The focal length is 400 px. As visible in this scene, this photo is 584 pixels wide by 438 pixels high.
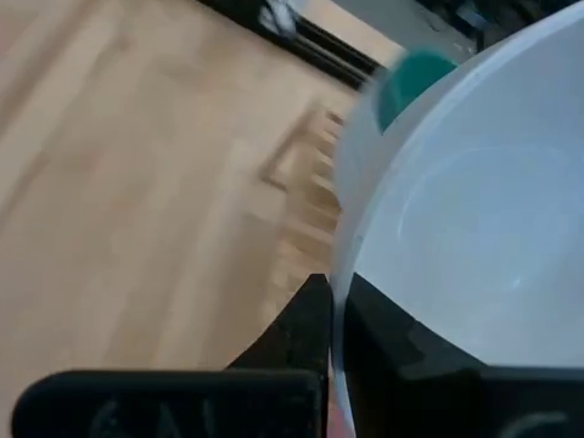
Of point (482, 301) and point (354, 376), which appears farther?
point (482, 301)

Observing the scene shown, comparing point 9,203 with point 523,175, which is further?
point 9,203

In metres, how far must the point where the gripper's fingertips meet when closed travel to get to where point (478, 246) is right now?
0.067

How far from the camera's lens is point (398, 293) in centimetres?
12.9

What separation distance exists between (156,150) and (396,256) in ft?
1.406

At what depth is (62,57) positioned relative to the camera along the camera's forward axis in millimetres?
480

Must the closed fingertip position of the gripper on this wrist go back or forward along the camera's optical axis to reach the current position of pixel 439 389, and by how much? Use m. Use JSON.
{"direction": "back", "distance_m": 0.064}

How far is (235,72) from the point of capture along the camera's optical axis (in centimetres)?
59.3

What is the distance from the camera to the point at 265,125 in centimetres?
58.3

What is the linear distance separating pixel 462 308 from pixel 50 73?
0.521 m

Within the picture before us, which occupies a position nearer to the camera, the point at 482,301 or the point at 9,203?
the point at 482,301

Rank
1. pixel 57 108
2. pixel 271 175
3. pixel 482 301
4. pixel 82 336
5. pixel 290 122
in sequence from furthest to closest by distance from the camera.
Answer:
pixel 290 122 → pixel 271 175 → pixel 57 108 → pixel 82 336 → pixel 482 301

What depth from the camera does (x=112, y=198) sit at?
17.59 inches

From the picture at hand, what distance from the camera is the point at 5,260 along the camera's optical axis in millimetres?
379

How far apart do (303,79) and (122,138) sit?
31.5 centimetres

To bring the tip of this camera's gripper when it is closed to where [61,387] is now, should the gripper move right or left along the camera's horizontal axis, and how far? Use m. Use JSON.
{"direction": "left", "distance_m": 0.030}

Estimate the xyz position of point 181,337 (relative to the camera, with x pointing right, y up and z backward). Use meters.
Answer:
(-0.120, -0.129, -0.426)

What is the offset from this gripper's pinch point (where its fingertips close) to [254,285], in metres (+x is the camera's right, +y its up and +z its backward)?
(-0.055, -0.063, -0.377)

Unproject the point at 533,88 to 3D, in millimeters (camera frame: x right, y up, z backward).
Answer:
(74, 40, -121)

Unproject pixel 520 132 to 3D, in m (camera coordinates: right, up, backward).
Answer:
(0.076, 0.029, -0.131)

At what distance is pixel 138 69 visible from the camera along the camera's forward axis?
1.709 feet

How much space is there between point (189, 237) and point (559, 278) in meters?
0.392

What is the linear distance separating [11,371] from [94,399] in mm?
415

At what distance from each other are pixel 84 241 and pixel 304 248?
24.6cm

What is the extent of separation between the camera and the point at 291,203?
0.350 m

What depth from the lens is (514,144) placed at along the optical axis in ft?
0.435

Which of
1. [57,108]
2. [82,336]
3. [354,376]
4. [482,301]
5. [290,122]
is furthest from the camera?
[290,122]
